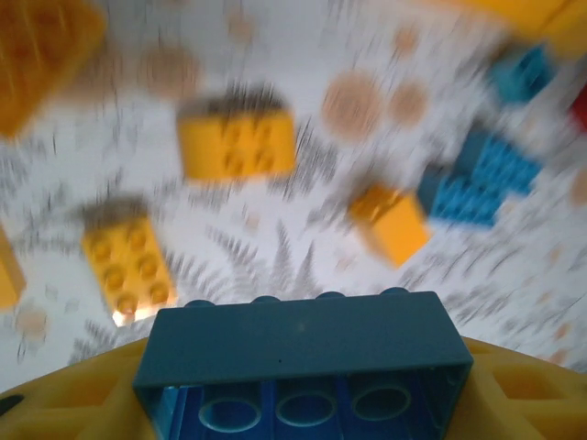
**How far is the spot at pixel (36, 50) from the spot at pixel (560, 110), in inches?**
Approx. 13.9 inches.

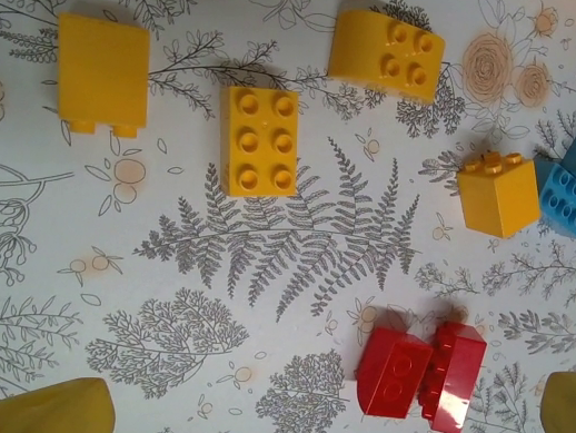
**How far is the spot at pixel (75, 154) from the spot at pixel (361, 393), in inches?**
Approx. 7.8 inches.

